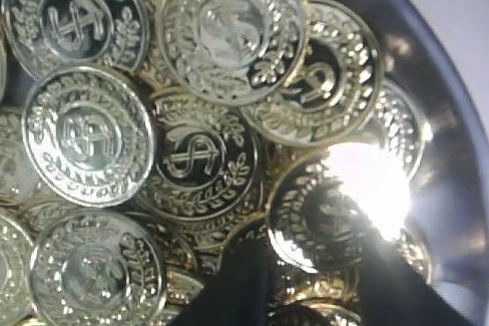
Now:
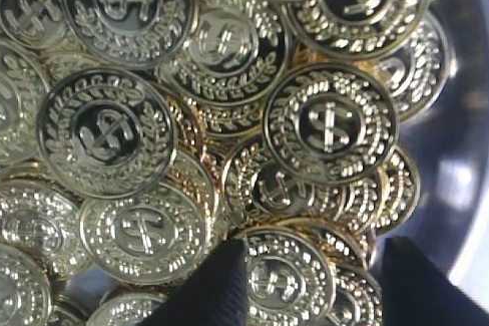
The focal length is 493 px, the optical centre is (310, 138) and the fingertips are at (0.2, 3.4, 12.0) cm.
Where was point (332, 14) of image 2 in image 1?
[290, 106]
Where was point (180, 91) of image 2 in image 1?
[160, 214]
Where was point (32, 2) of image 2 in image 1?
[2, 160]
